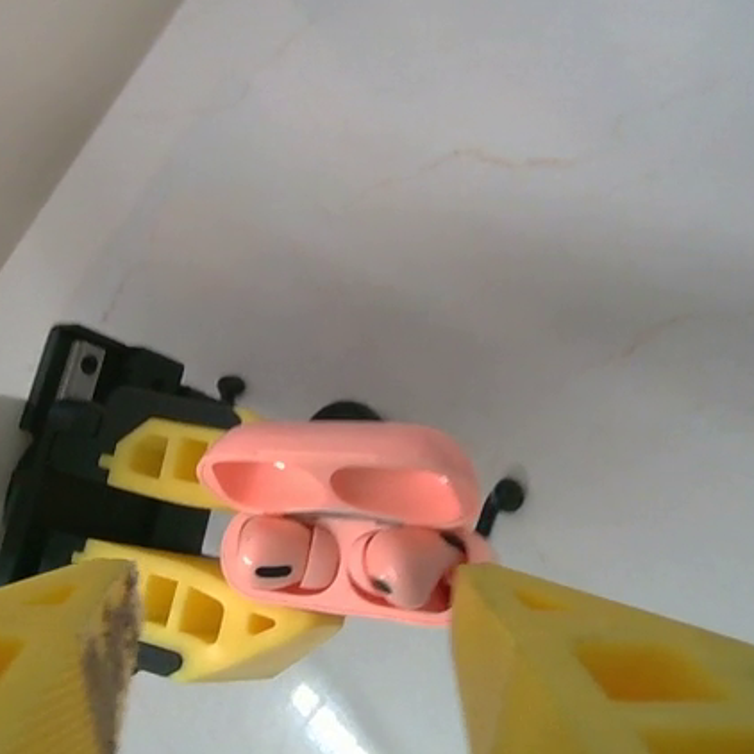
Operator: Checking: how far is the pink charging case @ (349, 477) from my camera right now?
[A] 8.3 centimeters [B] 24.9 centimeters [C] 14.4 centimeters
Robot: C
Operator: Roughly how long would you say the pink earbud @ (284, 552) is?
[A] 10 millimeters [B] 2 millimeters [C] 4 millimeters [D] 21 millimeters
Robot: D
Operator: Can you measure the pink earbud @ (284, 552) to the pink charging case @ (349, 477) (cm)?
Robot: 2.2 centimeters
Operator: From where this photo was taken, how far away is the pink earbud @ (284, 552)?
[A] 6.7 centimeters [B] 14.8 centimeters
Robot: B
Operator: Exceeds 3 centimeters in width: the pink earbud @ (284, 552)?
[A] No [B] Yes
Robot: A
